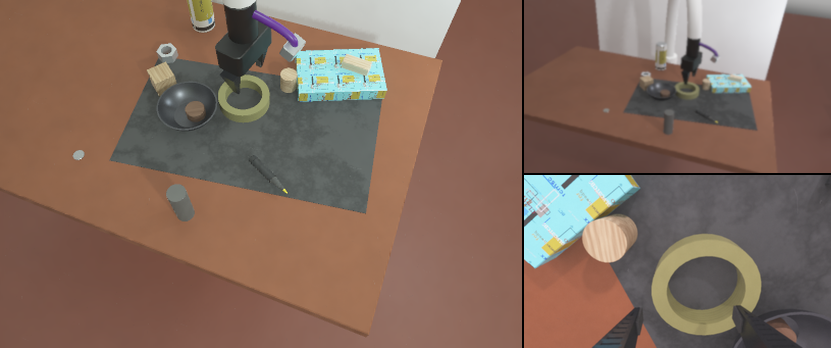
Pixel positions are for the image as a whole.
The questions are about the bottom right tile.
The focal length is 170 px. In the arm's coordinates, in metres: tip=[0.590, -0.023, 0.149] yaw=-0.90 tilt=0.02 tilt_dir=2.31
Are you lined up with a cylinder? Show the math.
Cylinder: pixel (609, 237)
Where the gripper would land: (685, 281)
Offset right in the picture ≈ -0.061 m
Offset up in the picture ≈ 0.058 m
Picture right, in the arm's axes = (cos(yaw), sin(yaw)) = (cos(-0.90), sin(-0.90)) = (0.622, -0.783)
Picture up, in the arm's axes = (-sin(yaw), cos(yaw)) = (0.783, 0.622)
Move = offset right * picture right + offset up * picture up = -0.061 * (0.622, -0.783) + 0.058 * (0.783, 0.622) = (0.007, 0.084) m
New position = tip + move = (0.590, -0.023) + (0.007, 0.084) = (0.597, 0.061) m
Distance to move = sqrt(0.007^2 + 0.084^2) = 0.084 m
Lined up (within 0.02 m)? 0.084 >= 0.02, so no
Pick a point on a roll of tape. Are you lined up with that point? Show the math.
Roll of tape: pixel (716, 314)
Where the gripper would land: (685, 281)
Offset right in the picture ≈ 0.034 m
Offset up in the picture ≈ -0.035 m
Picture right, in the arm's axes = (cos(yaw), sin(yaw)) = (cos(-0.90), sin(-0.90)) = (0.622, -0.783)
Picture up, in the arm's axes = (-sin(yaw), cos(yaw)) = (0.783, 0.622)
Move = offset right * picture right + offset up * picture up = 0.034 * (0.622, -0.783) + (-0.035) * (0.783, 0.622) = (-0.006, -0.048) m
New position = tip + move = (0.590, -0.023) + (-0.006, -0.048) = (0.584, -0.071) m
Distance to move = sqrt((-0.006)^2 + (-0.048)^2) = 0.048 m
Lined up (within 0.02 m)? 0.048 >= 0.02, so no
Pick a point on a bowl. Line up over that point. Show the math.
Bowl: pixel (803, 327)
Where the gripper would land: (685, 281)
Offset right in the picture ≈ 0.139 m
Offset up in the picture ≈ -0.058 m
Picture right, in the arm's axes = (cos(yaw), sin(yaw)) = (cos(-0.90), sin(-0.90)) = (0.622, -0.783)
Picture up, in the arm's axes = (-sin(yaw), cos(yaw)) = (0.783, 0.622)
Move = offset right * picture right + offset up * picture up = 0.139 * (0.622, -0.783) + (-0.058) * (0.783, 0.622) = (0.041, -0.145) m
New position = tip + move = (0.590, -0.023) + (0.041, -0.145) = (0.631, -0.168) m
Distance to move = sqrt(0.041^2 + (-0.145)^2) = 0.151 m
Already lined up (within 0.02 m)? 0.151 >= 0.02, so no
